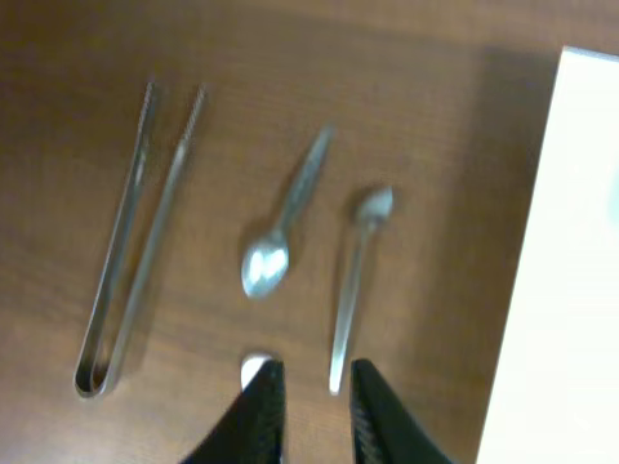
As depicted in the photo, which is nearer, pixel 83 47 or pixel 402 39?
pixel 402 39

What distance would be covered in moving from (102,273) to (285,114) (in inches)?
6.91

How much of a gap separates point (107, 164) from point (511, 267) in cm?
29.9

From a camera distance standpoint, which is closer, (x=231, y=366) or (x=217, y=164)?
(x=231, y=366)

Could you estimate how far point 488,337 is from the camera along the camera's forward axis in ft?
0.859

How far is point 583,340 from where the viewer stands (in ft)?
0.838

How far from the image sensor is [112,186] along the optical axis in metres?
0.316

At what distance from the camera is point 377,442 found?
6.0cm

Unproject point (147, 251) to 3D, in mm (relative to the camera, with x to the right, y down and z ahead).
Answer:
(-115, 14, 299)

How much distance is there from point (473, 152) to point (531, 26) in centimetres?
11.4

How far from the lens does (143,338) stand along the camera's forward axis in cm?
28.6

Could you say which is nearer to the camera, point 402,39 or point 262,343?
point 262,343

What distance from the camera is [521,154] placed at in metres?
0.287

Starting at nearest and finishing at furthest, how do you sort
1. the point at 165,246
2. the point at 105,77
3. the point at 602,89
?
1. the point at 602,89
2. the point at 165,246
3. the point at 105,77

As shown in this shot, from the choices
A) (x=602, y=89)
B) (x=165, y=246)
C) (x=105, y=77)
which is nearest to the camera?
(x=602, y=89)

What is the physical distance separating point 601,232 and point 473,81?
137 mm

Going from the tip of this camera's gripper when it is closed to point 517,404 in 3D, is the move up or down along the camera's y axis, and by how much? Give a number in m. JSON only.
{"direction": "down", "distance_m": 0.052}

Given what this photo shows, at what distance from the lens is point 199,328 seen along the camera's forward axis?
0.283 m

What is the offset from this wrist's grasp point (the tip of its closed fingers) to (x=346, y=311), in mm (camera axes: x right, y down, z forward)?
(23, 18, 180)

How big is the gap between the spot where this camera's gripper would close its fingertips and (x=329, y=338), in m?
0.181

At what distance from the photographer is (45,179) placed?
32.3 cm

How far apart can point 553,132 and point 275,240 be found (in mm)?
182

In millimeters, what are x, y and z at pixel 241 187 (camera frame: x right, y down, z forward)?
(-49, -32, 304)

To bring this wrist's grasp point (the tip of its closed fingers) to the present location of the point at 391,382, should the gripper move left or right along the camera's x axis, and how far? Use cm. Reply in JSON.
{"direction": "right", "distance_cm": 5.0}

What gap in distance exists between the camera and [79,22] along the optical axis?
0.355 m

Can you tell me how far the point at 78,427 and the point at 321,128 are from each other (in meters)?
0.262

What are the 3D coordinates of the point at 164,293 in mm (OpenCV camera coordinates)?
(-100, 42, 292)
